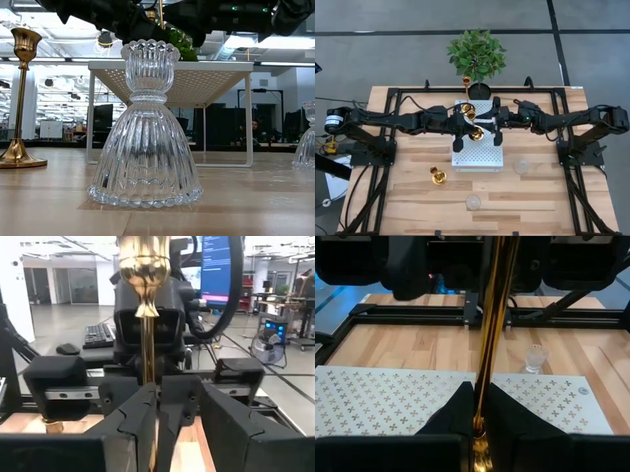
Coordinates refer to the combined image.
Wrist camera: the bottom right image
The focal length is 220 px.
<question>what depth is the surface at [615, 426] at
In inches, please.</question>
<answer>Close to 14.9 inches.</answer>
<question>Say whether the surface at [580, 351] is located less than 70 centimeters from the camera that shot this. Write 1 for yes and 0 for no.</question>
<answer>1</answer>
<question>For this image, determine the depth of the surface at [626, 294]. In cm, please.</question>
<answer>Close to 271.1 centimeters.</answer>
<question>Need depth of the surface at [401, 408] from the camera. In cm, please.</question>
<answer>22.1 centimeters or so.</answer>
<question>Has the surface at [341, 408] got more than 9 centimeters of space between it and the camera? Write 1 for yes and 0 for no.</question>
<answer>1</answer>
